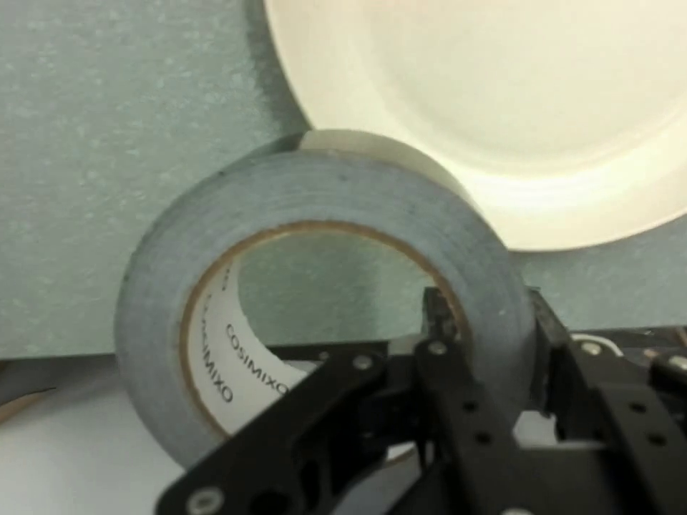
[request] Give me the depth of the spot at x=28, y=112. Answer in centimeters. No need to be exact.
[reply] I'd say 28 centimeters.
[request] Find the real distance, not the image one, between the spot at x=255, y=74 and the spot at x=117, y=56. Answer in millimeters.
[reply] Roughly 67 millimeters.
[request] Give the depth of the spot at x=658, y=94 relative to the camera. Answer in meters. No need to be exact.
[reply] Roughly 0.25 meters.
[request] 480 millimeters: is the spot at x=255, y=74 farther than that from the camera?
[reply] Nope
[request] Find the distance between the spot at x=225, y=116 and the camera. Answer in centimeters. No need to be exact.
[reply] About 28 centimeters from the camera.
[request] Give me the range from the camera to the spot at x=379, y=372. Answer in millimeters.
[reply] It's 117 millimeters away.
